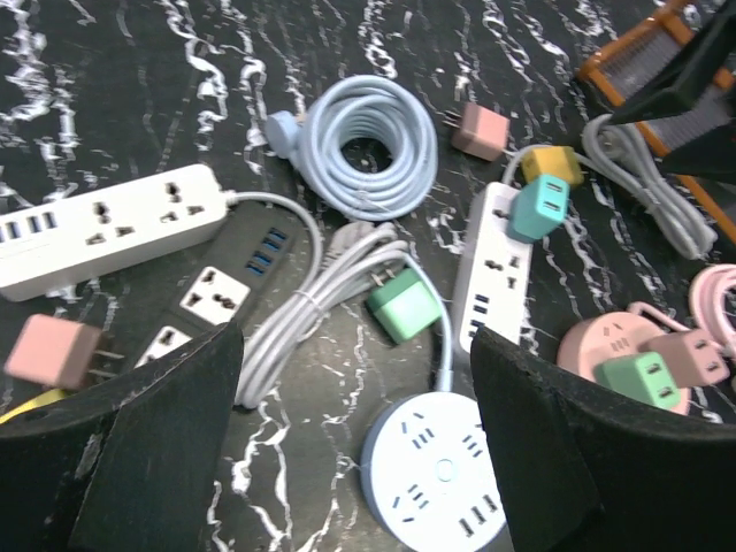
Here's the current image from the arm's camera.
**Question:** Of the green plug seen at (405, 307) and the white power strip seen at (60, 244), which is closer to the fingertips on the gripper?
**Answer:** green plug

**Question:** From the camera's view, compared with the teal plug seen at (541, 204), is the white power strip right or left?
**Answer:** left

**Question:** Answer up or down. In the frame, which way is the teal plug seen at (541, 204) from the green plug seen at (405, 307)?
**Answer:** up

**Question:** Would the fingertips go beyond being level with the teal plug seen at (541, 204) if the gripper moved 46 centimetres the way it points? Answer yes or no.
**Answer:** yes

